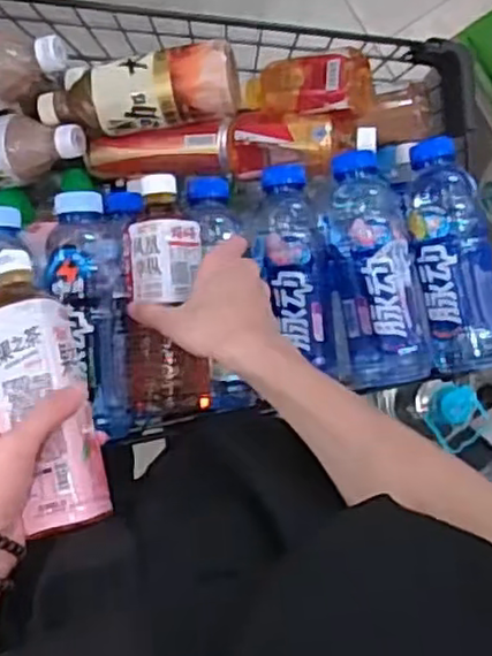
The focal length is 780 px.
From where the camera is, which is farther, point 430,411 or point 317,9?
point 317,9

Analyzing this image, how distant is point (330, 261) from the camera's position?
722 mm

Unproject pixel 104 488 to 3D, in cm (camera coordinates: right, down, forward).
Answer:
(-10.0, 11.3, 54.7)

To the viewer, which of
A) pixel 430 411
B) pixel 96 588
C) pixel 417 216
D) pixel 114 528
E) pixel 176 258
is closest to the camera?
pixel 96 588

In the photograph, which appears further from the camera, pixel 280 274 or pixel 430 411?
pixel 430 411

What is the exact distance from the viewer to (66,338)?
0.556 metres

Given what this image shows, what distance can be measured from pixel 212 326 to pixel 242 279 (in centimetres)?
5.1

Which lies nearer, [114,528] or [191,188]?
[114,528]

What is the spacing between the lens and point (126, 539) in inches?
19.23

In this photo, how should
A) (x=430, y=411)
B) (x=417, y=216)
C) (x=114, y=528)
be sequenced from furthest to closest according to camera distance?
(x=430, y=411), (x=417, y=216), (x=114, y=528)

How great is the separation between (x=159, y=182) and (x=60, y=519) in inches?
12.32

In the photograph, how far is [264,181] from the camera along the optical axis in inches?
28.92

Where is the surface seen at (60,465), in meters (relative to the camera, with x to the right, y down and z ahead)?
(-0.125, 0.092, 0.519)

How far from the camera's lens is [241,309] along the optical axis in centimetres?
55.7

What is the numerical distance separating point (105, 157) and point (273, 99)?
177 mm

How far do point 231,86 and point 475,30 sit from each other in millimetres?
868

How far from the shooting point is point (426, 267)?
714 mm

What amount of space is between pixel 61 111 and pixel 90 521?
0.409 metres

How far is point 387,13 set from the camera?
159.9 cm

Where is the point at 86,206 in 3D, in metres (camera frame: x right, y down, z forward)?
(-0.139, -0.106, 0.671)

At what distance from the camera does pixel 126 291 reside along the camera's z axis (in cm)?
66.4

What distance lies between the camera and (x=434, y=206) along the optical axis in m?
0.716

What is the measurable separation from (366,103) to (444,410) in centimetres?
60.1
